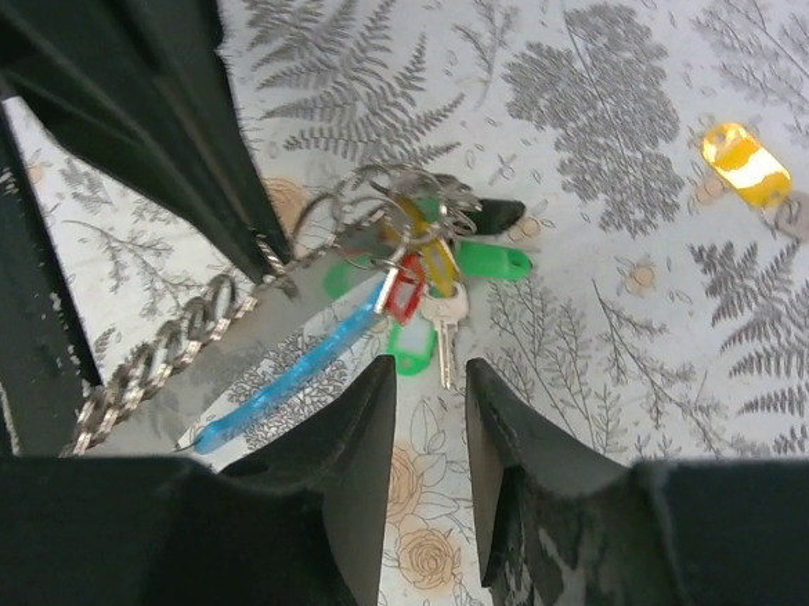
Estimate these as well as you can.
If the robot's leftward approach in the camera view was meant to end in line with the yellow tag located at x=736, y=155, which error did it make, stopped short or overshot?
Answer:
overshot
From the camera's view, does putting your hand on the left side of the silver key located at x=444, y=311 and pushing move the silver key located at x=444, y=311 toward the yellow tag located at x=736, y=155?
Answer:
yes
